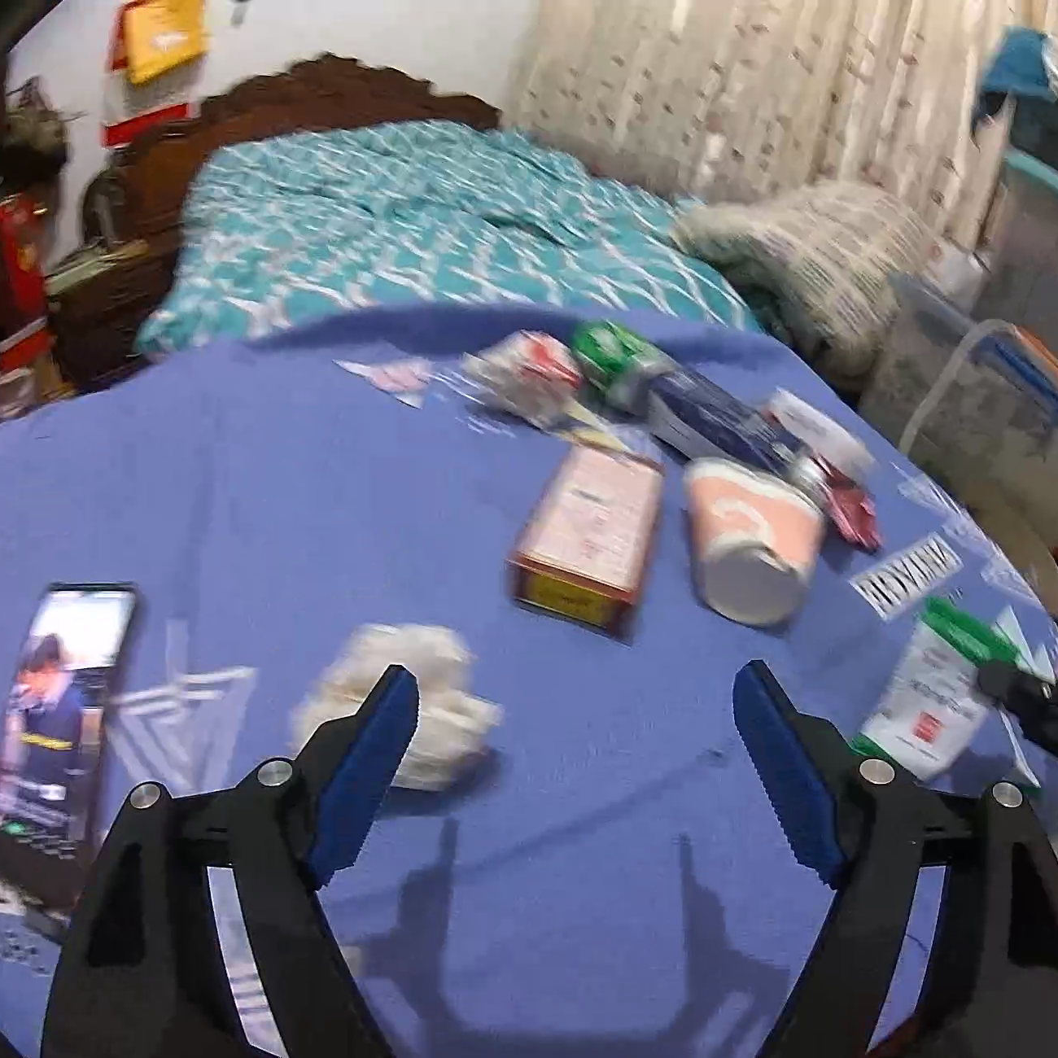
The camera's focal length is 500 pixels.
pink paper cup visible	yes
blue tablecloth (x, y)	(x=265, y=487)
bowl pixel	can't see any bowl
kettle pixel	kettle not found
